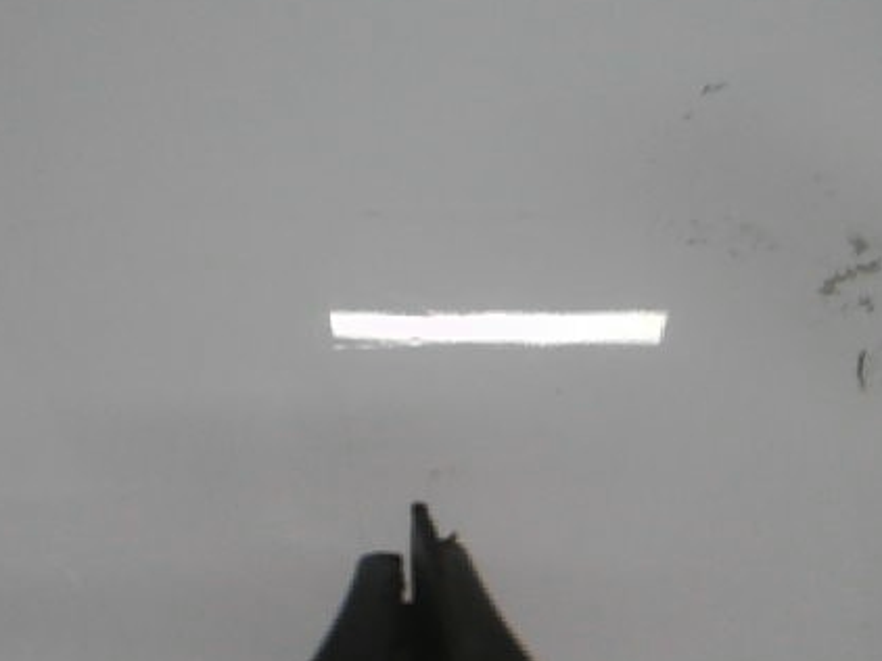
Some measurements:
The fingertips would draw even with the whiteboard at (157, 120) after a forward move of 29.4 cm.
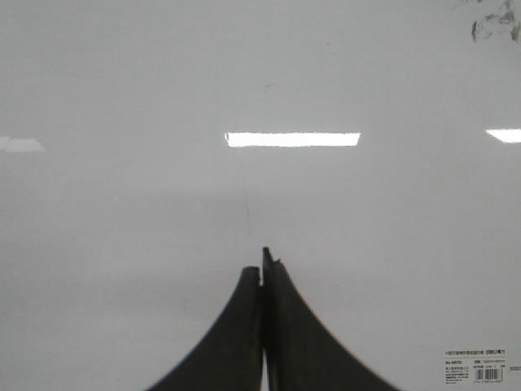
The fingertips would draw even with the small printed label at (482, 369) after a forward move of 17.5 cm.
